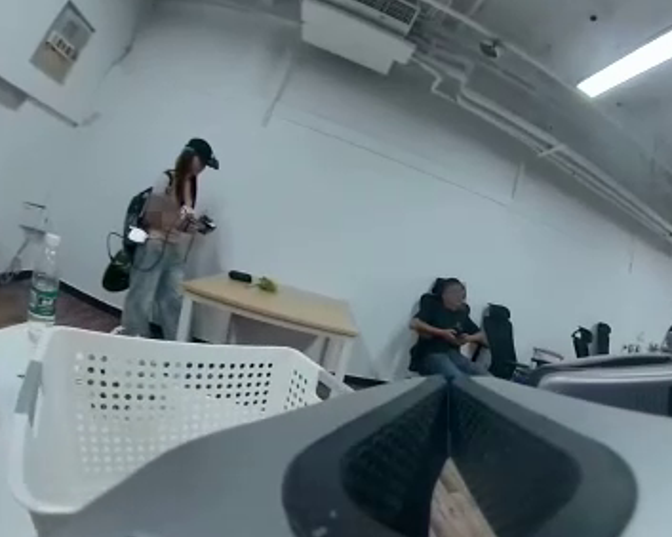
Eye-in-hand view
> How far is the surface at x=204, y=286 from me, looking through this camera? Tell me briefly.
I'd say 1.70 meters.
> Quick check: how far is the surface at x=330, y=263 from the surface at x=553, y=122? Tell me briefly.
Around 2.86 meters, point to point.
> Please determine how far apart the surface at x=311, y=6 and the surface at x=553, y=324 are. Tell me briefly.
It comes to 4.07 meters.
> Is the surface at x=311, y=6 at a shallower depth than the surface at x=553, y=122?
yes
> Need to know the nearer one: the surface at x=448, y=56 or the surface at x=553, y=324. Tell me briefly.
The surface at x=448, y=56 is in front.
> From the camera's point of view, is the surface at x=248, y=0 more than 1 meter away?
yes
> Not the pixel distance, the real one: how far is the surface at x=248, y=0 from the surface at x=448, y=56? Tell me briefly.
Just about 2.08 meters.
